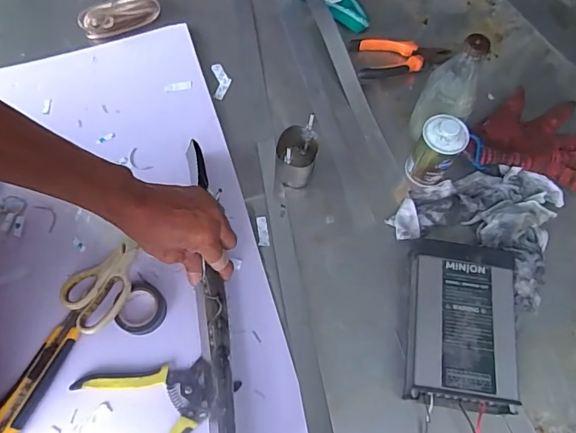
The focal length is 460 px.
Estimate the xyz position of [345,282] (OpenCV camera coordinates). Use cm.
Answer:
(7.3, 8.3, 57.2)

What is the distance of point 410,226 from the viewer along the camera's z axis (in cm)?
57.2

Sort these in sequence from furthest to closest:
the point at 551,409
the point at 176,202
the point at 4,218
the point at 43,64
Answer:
1. the point at 43,64
2. the point at 4,218
3. the point at 551,409
4. the point at 176,202

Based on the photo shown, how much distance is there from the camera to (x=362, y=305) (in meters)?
0.56

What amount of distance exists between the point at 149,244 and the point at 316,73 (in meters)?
0.40

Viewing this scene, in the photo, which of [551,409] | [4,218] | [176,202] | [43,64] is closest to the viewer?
[176,202]

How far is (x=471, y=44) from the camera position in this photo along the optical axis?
1.617 ft

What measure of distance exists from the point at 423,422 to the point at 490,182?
0.32 metres

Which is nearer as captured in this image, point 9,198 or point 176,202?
point 176,202

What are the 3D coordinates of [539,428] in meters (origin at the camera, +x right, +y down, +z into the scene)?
(0.276, 0.232, 0.495)

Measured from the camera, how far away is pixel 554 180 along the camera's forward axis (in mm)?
611

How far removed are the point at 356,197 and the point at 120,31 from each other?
1.426ft

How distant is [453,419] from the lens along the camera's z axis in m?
0.50

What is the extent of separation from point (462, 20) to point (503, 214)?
0.35 metres

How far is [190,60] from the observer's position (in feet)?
2.24

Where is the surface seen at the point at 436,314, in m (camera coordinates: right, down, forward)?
(0.163, 0.108, 0.500)

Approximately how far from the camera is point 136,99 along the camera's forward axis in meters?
0.65

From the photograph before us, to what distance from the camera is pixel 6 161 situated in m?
0.39

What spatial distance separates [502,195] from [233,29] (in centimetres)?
47.2

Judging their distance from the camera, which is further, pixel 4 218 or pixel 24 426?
pixel 4 218

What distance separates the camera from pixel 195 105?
2.125 ft

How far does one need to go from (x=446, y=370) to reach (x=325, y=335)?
14.3 cm

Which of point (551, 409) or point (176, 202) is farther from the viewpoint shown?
point (551, 409)
